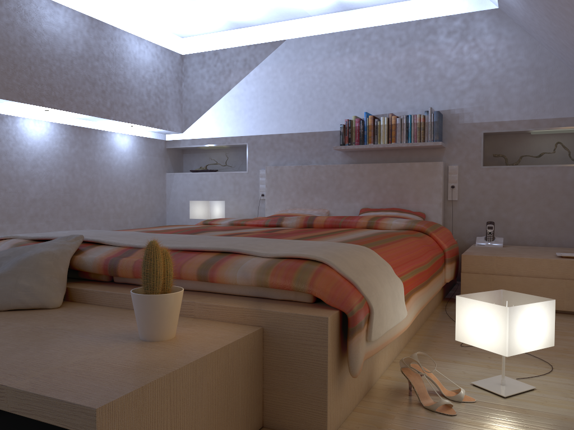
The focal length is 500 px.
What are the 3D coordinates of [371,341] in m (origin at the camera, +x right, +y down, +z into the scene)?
(0.27, 0.40, 1.56)

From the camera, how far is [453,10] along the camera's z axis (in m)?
4.09

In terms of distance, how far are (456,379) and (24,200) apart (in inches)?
136

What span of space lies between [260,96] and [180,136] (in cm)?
104

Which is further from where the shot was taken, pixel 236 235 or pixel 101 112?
pixel 101 112

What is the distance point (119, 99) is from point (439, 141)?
2.82 metres

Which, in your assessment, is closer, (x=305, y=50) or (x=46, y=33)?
(x=46, y=33)

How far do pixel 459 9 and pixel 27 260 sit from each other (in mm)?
3765

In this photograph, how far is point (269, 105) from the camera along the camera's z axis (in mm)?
4857

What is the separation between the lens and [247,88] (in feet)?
16.3

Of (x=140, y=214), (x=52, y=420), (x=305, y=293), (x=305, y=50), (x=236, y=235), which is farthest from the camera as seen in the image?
(x=140, y=214)

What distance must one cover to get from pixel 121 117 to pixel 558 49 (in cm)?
359

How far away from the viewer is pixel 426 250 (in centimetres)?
268

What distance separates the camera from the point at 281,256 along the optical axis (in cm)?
170

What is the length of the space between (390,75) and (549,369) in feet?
9.73

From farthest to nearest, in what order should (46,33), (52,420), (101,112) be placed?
(101,112) → (46,33) → (52,420)

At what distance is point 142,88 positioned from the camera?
474cm

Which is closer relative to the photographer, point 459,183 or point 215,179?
point 459,183

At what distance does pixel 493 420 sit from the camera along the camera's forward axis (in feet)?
5.09

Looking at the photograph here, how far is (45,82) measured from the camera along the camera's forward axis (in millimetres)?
3796

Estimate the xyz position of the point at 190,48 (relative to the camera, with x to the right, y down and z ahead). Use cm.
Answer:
(-102, -175, 524)

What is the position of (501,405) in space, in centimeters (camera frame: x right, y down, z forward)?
(72, 64, 167)

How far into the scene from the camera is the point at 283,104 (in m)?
4.79
